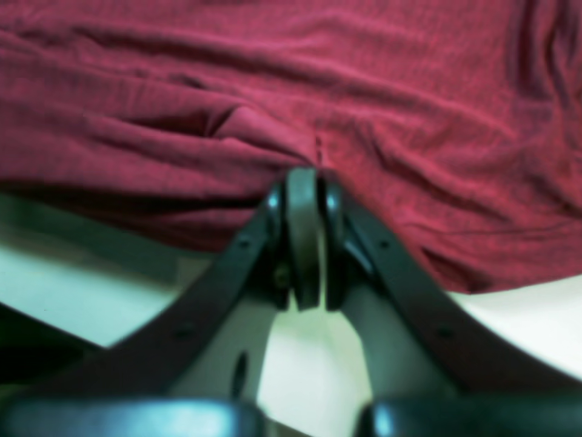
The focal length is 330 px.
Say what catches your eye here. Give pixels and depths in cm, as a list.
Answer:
- t-shirt (351, 79): 19.4 cm

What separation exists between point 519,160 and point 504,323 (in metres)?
0.087

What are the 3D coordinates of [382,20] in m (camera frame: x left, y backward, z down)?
(-0.057, -0.201, -0.122)

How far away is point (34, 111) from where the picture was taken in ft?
0.602

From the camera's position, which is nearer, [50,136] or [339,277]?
[339,277]

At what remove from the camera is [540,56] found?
17.8 centimetres

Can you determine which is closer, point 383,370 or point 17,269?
point 383,370

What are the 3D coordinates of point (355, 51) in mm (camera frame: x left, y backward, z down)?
(-40, -200, -101)

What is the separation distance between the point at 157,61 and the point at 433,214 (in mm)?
184

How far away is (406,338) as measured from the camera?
0.194 ft

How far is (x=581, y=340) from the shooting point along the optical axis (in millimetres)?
158

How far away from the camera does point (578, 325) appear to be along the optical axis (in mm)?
159

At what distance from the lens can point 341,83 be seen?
19.5cm

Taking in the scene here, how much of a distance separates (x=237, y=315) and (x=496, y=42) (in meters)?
0.219

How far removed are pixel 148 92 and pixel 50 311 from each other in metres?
0.135

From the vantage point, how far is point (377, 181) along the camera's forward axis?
188 mm

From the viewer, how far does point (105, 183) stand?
6.55 inches
